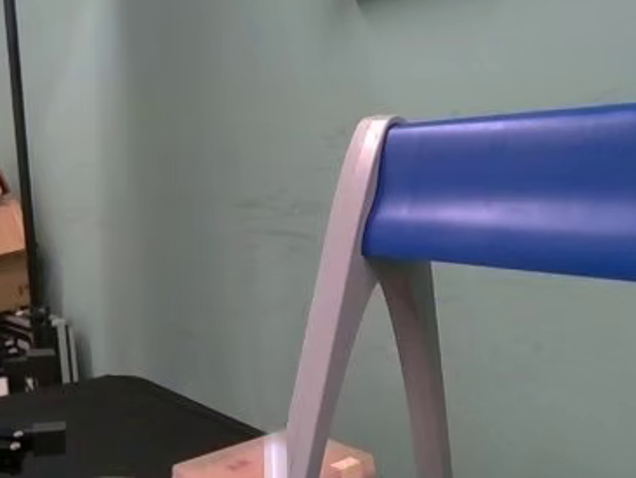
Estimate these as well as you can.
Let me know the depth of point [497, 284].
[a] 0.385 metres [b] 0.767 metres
b
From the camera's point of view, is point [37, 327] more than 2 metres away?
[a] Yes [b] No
b
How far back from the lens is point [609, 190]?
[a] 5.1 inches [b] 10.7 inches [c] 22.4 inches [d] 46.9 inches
b
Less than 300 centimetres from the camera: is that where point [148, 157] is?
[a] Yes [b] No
a
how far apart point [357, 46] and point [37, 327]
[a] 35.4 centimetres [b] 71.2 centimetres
b
